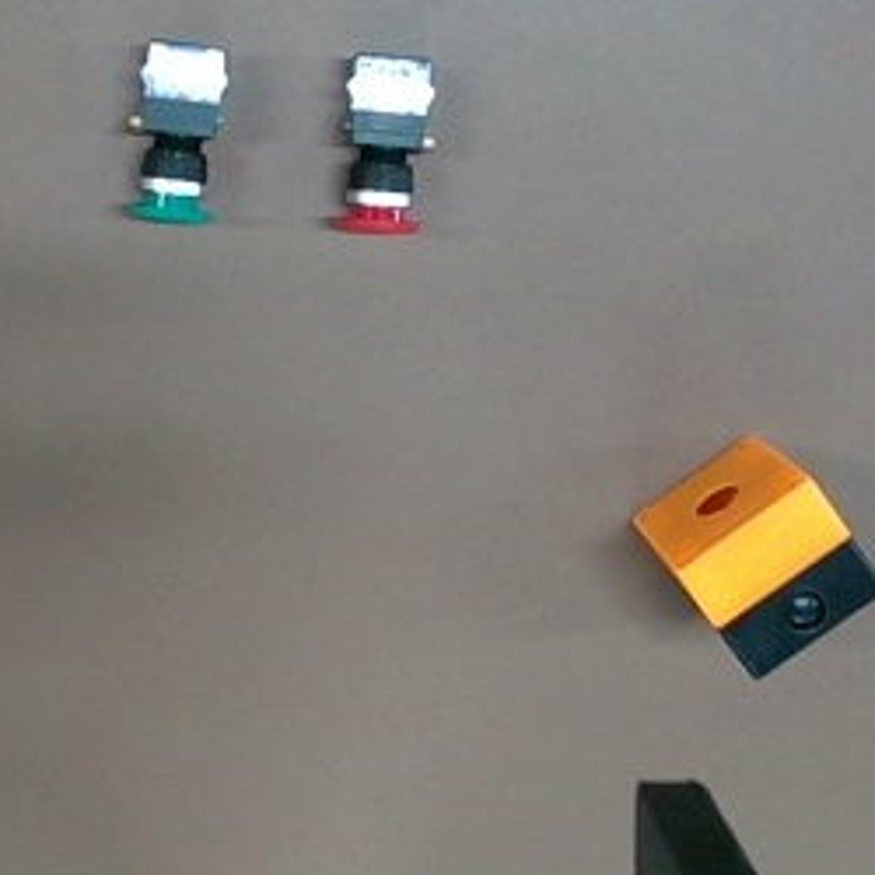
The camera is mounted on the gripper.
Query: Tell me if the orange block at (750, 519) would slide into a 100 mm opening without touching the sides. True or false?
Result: True.
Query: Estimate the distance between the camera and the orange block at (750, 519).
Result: 589 mm.
